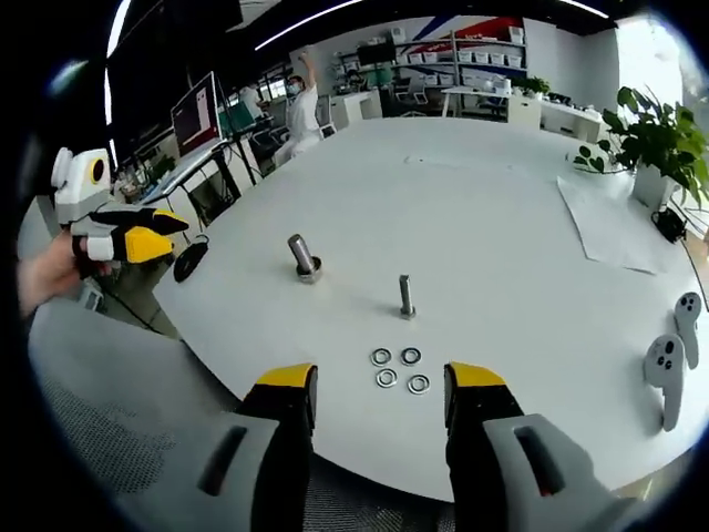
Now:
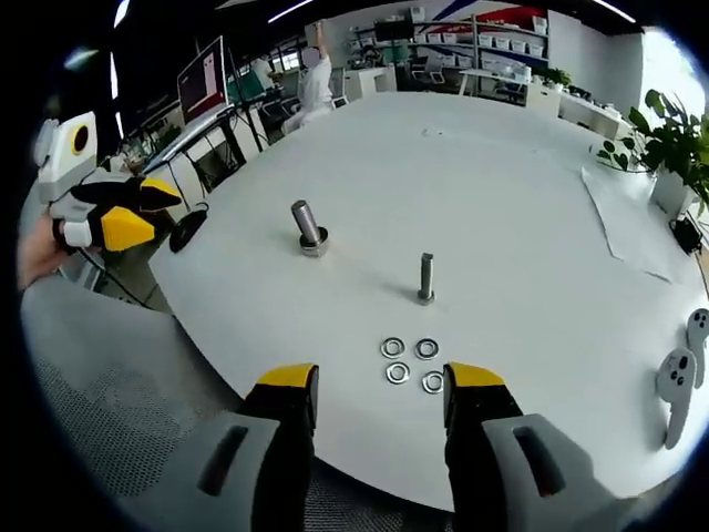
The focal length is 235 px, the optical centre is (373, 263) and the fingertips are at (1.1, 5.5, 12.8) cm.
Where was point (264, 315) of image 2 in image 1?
[266, 336]
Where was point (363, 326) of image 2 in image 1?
[355, 341]
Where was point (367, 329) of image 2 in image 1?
[358, 344]
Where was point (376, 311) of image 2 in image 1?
[365, 328]
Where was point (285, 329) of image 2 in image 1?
[286, 347]
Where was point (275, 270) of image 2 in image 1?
[273, 297]
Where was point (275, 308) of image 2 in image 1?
[276, 330]
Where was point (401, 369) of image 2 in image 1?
[389, 374]
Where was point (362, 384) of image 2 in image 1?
[356, 389]
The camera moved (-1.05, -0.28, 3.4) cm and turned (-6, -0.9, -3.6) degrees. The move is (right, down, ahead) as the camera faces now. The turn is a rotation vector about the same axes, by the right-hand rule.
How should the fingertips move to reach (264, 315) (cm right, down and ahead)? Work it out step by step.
In image 1: (266, 336)
Lens distortion: too large to triangulate
Depth: about 23.0 cm
Right of the camera: about -11.8 cm
Down from the camera: about 5.6 cm
Offset = (right, down, depth) - fingertips = (-11.8, 5.6, 23.0) - (1.1, 5.5, 12.8) = (-12.9, 0.1, 10.2) cm
Between the fingers? no
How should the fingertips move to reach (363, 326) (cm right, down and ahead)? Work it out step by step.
In image 1: (355, 341)
Lens distortion: too large to triangulate
Depth: about 20.8 cm
Right of the camera = (x - centre x) * depth / focal length = (363 - 373) * 20.8 / 235 = -0.9 cm
Down from the camera = (y - centre y) * depth / focal length = (326 - 263) * 20.8 / 235 = 5.6 cm
Offset = (right, down, depth) - fingertips = (-0.9, 5.6, 20.8) - (1.1, 5.5, 12.8) = (-2.0, 0.1, 8.0) cm
Between the fingers? no
